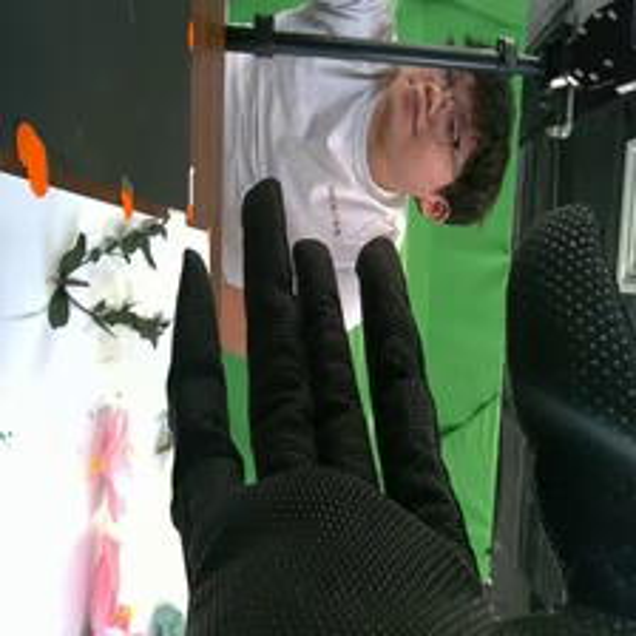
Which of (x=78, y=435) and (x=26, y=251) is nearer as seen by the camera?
(x=26, y=251)

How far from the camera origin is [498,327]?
138.1cm

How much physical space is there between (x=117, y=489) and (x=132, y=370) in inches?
2.40

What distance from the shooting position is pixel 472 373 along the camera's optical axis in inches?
54.68

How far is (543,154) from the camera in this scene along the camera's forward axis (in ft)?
7.571

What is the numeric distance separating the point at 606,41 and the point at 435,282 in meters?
0.955

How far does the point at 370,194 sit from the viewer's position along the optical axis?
720mm

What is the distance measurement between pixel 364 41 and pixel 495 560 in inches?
110.21

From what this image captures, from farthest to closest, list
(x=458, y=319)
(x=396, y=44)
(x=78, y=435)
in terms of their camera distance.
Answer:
1. (x=458, y=319)
2. (x=396, y=44)
3. (x=78, y=435)

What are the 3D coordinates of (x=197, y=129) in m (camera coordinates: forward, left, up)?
(0.382, 0.148, 0.126)

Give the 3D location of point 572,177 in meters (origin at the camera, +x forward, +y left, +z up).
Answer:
(2.071, -1.635, 0.509)

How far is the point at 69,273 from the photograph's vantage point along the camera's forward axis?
0.644ft

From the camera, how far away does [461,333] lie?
4.533 ft

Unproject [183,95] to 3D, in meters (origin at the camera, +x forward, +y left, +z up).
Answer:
(0.343, 0.148, 0.134)

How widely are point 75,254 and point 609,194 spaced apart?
8.089ft

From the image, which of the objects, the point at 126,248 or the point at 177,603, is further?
the point at 177,603

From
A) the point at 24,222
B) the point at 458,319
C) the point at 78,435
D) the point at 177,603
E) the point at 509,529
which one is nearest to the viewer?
the point at 24,222

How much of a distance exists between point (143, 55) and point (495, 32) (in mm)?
1478

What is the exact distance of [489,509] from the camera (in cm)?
140.8

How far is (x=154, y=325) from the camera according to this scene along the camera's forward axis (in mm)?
298

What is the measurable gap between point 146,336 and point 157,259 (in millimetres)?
43

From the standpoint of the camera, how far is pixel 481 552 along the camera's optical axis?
141.1 centimetres

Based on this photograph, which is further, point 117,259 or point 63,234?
point 117,259
